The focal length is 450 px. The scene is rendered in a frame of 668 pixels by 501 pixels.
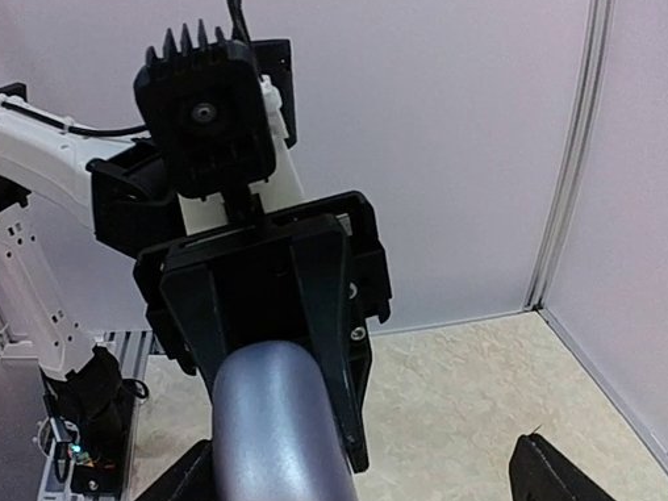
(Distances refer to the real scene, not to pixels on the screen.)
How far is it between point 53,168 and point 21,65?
354mm

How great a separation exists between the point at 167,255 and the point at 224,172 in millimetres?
50

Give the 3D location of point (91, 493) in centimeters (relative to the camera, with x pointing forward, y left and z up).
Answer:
(44.5, 30.3, -30.1)

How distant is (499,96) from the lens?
0.624 m

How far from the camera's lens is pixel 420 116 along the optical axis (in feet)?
2.032

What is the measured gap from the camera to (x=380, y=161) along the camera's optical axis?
0.643 metres

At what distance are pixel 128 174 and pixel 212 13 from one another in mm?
349

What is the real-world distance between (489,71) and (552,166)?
219mm

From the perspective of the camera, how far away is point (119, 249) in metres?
0.277

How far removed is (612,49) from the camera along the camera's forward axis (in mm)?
563

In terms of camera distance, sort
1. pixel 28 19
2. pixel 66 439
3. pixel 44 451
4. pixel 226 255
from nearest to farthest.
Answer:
pixel 226 255 → pixel 66 439 → pixel 28 19 → pixel 44 451

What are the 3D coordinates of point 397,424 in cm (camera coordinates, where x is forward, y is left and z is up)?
(58.1, -8.5, -23.9)

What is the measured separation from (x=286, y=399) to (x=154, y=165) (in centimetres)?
22.3

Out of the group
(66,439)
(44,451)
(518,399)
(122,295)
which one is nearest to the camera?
(66,439)

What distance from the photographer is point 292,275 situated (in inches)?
6.74

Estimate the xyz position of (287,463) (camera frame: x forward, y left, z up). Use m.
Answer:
(0.081, 0.010, -0.042)

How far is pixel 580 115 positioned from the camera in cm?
64.7

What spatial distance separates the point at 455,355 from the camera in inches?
27.55

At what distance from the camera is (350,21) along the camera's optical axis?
1.755 feet

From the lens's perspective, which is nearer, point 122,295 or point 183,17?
point 183,17

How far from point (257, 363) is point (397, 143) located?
0.574m

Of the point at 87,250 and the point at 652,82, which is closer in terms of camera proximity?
the point at 652,82

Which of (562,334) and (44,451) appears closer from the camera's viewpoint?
(44,451)
